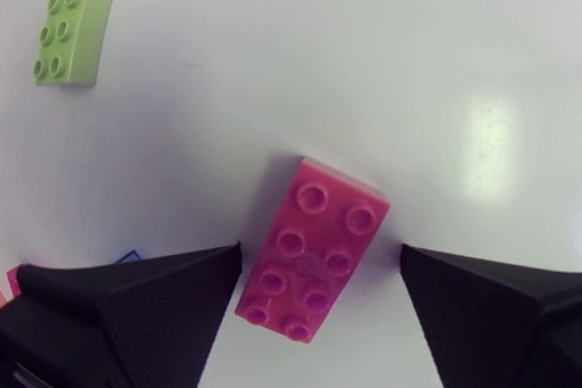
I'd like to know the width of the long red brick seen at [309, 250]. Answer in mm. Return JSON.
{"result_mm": 33}
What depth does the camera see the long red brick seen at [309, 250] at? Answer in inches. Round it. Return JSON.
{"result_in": 4}
